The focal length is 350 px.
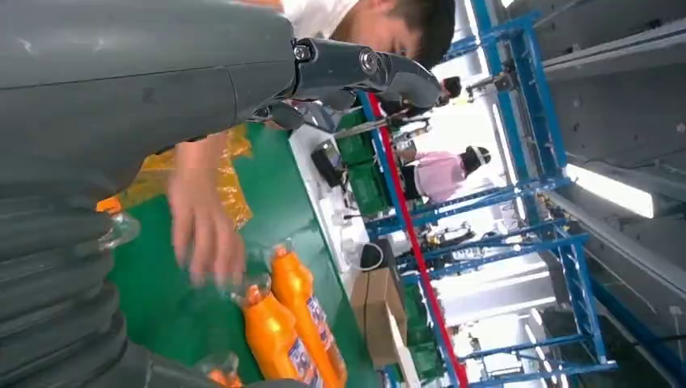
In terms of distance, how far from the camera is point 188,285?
0.43 m

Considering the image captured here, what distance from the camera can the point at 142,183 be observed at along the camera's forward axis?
406 millimetres
